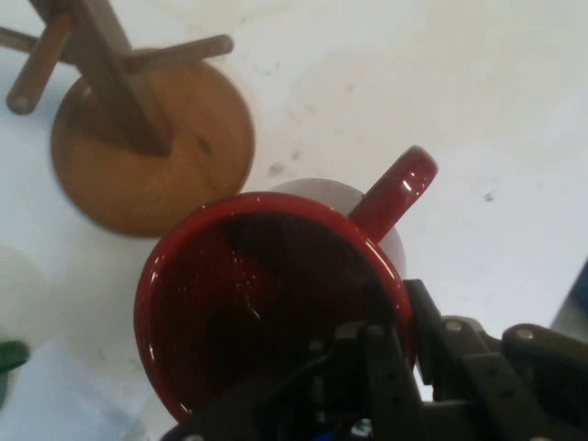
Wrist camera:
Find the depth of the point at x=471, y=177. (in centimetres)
43.1 centimetres.
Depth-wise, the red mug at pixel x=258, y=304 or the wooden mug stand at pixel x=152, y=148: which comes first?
The red mug.
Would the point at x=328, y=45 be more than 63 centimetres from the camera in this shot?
No.
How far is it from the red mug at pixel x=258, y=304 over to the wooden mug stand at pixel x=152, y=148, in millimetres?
196 millimetres.
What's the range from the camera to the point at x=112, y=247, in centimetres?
40.9 centimetres.
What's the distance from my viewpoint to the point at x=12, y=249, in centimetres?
40.4 centimetres.
